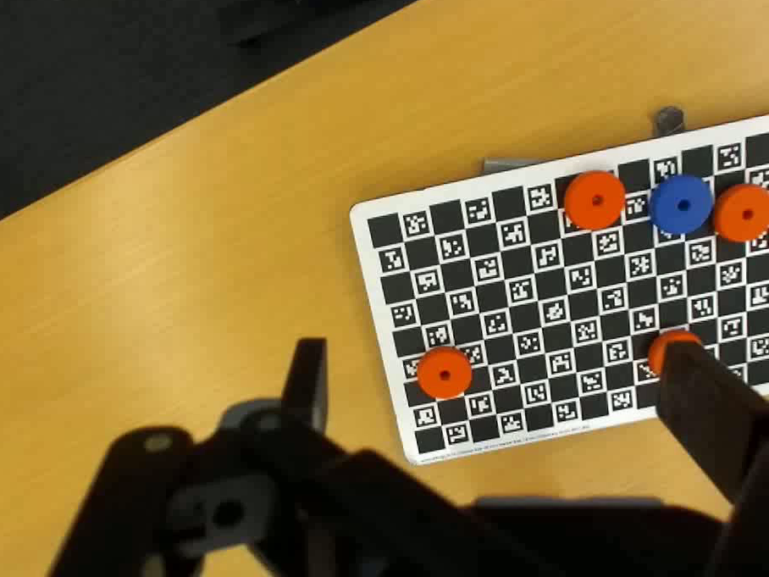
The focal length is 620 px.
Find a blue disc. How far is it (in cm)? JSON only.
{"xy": [668, 208], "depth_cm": 38.6}
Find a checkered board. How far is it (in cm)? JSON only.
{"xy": [572, 307], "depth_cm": 41.6}
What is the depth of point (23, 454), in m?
0.46
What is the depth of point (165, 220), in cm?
41.0
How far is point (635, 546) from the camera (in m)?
0.09
